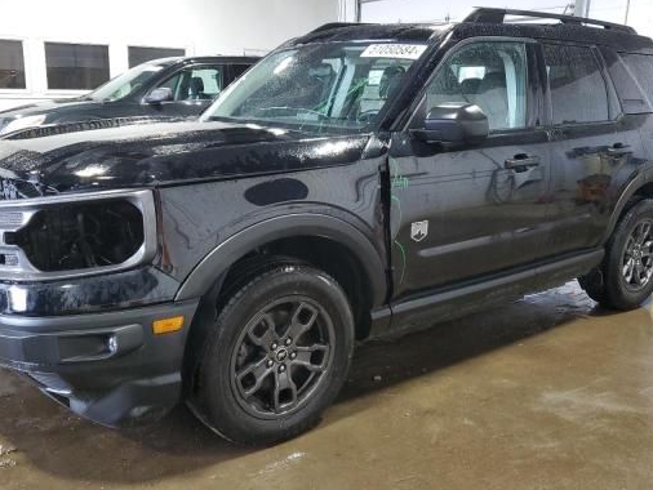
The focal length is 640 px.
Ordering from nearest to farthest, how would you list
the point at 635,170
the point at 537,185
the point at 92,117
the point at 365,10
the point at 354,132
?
the point at 354,132 < the point at 537,185 < the point at 635,170 < the point at 92,117 < the point at 365,10

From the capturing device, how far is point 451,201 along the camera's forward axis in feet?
10.3

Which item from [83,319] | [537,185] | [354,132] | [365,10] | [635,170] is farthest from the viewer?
[365,10]

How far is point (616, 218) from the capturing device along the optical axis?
425 centimetres

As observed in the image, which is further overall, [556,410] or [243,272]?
[556,410]

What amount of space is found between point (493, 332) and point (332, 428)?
1.72m

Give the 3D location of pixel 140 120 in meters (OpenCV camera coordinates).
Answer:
(-1.04, -0.69, 3.52)

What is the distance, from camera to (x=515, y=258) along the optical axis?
3.64 meters

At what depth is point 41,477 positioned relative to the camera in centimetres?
252

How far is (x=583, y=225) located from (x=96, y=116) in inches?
217

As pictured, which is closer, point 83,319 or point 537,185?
point 83,319

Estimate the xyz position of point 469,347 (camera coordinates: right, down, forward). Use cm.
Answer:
(88, 64, 399)

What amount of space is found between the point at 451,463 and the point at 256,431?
32.5 inches

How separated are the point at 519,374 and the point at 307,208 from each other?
174cm

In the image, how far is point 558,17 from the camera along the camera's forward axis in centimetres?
399

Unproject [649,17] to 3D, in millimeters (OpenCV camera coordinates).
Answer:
(4704, -3319, 9416)

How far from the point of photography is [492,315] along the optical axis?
4.60 metres

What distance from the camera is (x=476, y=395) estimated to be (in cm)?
333

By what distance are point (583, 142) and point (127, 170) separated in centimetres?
277

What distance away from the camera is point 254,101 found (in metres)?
3.56

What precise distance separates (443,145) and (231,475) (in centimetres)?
177

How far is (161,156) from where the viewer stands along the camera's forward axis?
93.1 inches
